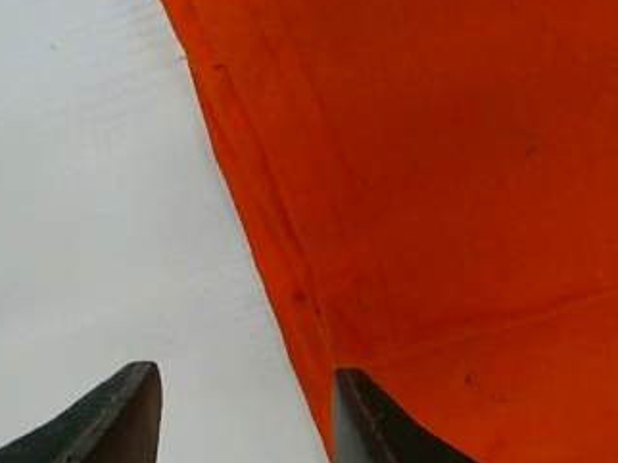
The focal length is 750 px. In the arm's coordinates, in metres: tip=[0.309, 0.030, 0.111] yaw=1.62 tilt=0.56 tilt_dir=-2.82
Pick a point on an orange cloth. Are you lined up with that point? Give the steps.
Orange cloth: pixel (546, 81)
Going straight down, the gripper lands at: (306, 250)
Gap right in the picture: about 0.065 m
Gap up in the picture: about 0.052 m
Picture right, in the arm's axes = (cos(yaw), sin(yaw)) = (cos(1.62), sin(1.62)) = (-0.049, 0.999)
Picture up, in the arm's axes = (-sin(yaw), cos(yaw)) = (-0.999, -0.049)
Move = gap right * picture right + gap up * picture up = 0.065 * (-0.049, 0.999) + 0.052 * (-0.999, -0.049) = (-0.055, 0.062) m
Goal = tip + move = (0.309, 0.030) + (-0.055, 0.062) = (0.254, 0.092) m
Length of the move = sqrt((-0.055)^2 + 0.062^2) = 0.083 m
Lined up (within 0.02 m)? 0.083 >= 0.02, so no
